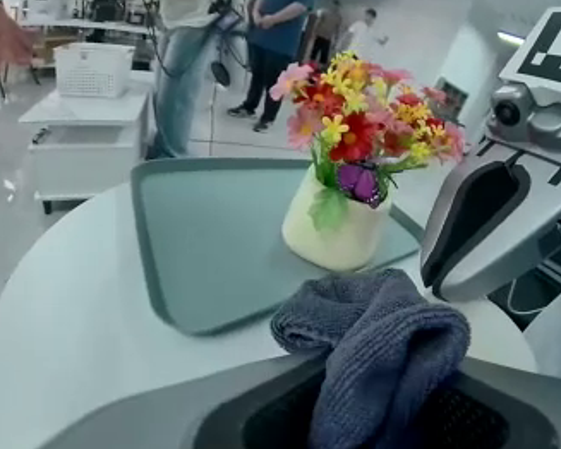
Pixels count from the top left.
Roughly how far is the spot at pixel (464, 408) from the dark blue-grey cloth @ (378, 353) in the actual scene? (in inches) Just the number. 1.3
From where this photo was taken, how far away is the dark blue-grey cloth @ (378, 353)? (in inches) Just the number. 2.9
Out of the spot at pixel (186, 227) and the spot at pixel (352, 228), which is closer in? spot at pixel (352, 228)
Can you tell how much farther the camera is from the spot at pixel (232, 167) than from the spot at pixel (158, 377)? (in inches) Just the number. 8.3
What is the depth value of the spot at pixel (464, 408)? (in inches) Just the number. 2.2
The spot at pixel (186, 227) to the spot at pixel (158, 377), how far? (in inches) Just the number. 5.7
